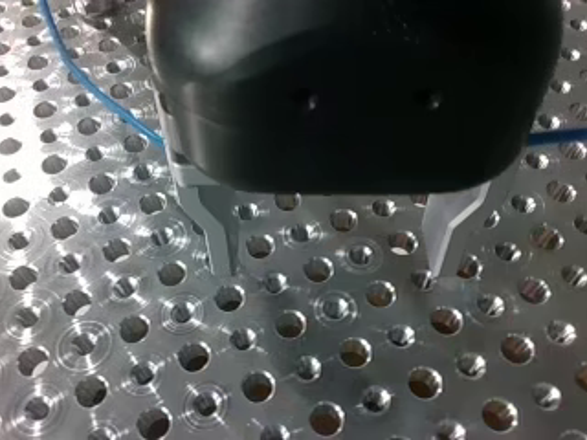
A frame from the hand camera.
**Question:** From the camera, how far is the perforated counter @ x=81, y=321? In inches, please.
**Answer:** About 6.4in.

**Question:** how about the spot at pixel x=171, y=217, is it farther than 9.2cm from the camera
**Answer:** yes

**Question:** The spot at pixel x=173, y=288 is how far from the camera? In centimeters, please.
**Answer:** Depth: 16.8cm.

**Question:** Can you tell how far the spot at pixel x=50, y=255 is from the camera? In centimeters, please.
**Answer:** The camera is 17.6cm from the spot at pixel x=50, y=255.

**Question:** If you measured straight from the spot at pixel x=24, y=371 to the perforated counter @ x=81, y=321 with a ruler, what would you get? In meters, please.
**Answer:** ~0.020m

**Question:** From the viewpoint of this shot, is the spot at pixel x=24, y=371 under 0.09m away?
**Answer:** no

